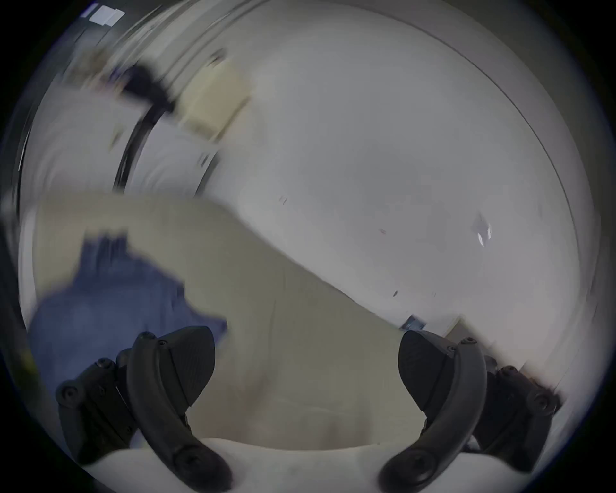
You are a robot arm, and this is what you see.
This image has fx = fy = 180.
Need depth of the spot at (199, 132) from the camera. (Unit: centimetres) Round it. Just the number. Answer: 93
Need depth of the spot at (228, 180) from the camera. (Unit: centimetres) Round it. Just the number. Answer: 119
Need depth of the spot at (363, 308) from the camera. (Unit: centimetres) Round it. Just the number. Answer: 104
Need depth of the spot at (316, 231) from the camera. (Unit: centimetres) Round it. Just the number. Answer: 114
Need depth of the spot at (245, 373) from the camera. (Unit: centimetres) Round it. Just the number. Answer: 31
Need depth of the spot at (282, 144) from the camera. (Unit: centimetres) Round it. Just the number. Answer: 110
